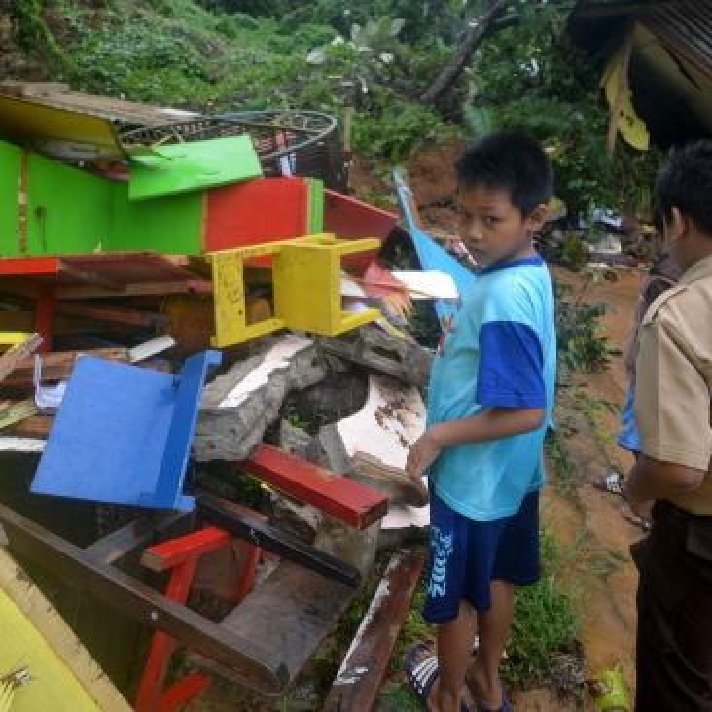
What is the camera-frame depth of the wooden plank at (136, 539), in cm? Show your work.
Edges: (96, 559), (182, 512)
Physical span across the view ≈ 30.8 cm
Apparent span = √((182 - 96)² + (559 - 512)²) = 98 px
Focal length ≈ 710 px
Depth = focal length × physical span / apparent span = 710 × 30.8 / 98 = 223.1 cm
